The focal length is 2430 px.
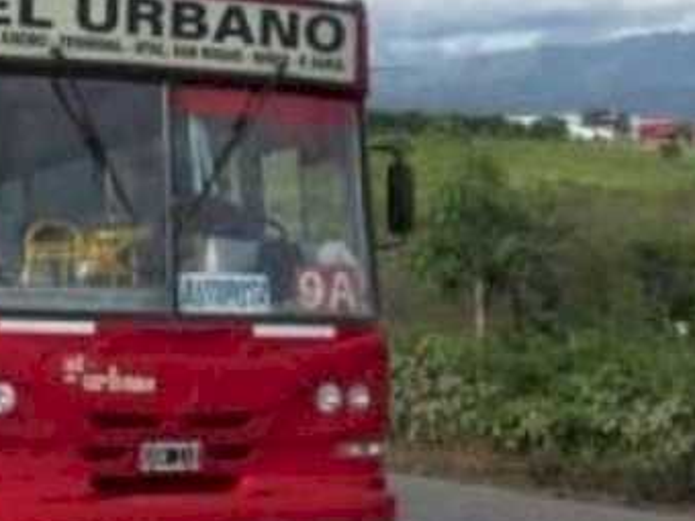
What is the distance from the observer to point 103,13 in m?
11.4

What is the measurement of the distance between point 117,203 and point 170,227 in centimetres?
28

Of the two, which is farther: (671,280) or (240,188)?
(671,280)

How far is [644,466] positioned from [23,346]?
11.4 m

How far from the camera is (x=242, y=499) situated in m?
11.3

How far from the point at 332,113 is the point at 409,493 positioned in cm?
1000

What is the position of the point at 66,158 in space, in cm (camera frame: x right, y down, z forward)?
(-130, -47, 1121)

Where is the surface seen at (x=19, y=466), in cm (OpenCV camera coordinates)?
(-148, 93, 1093)

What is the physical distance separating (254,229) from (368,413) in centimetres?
106

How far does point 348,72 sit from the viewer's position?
12.0 m

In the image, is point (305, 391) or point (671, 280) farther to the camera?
point (671, 280)

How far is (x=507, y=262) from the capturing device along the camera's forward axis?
115 feet

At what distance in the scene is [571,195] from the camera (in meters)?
40.4

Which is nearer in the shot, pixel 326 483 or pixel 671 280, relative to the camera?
pixel 326 483

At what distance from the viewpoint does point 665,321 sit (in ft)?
93.1

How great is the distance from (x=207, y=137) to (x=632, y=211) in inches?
1099

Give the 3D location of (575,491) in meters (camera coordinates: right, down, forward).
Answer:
(2.08, 2.12, 22.38)

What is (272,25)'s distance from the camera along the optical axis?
1180 centimetres

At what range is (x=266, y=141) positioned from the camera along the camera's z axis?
38.4ft

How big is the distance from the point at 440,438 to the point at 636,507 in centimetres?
820

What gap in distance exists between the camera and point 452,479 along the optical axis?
2477cm
